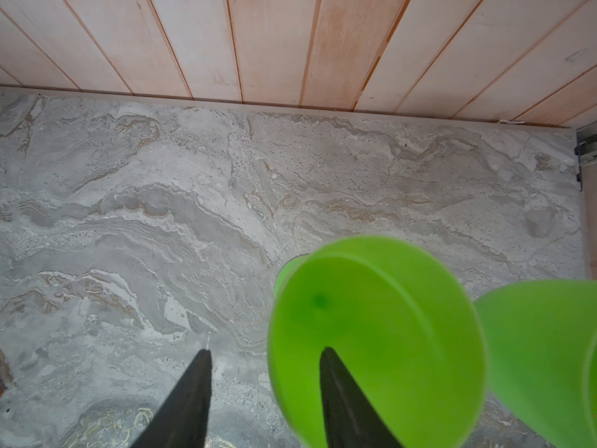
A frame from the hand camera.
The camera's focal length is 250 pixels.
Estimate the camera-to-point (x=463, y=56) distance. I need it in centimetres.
24.6
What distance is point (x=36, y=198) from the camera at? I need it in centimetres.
24.2
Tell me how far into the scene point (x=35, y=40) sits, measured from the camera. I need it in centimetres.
21.7
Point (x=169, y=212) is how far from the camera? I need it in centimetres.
25.8
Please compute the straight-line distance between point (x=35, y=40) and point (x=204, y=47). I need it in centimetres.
17.6
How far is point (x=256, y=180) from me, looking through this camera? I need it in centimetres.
27.3
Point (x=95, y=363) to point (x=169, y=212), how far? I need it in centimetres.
16.2
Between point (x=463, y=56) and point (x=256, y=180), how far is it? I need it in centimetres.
21.9
